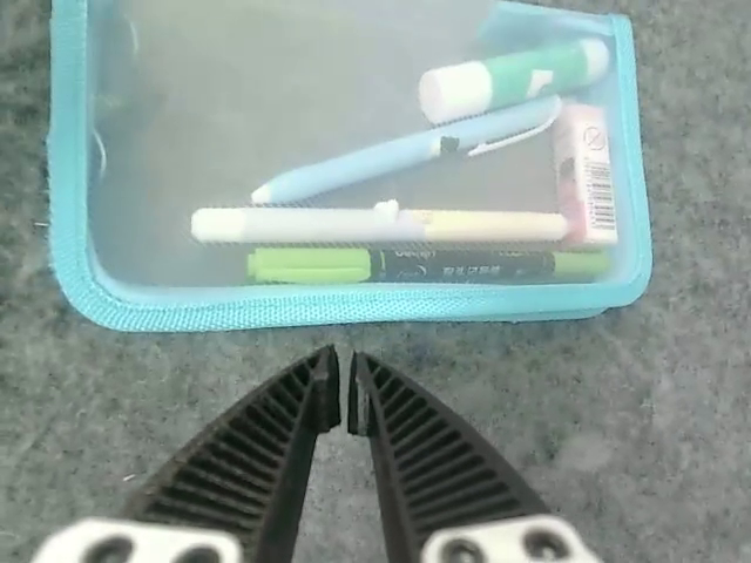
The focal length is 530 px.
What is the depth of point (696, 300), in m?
0.229
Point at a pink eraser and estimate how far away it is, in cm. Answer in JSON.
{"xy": [582, 170], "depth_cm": 22.3}
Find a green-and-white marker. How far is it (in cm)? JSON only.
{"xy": [516, 76], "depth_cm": 22.2}
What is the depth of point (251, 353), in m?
0.181
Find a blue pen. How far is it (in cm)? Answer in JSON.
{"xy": [411, 151], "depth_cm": 20.9}
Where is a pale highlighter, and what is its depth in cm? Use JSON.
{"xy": [376, 222], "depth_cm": 19.2}
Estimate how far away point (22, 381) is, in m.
0.163
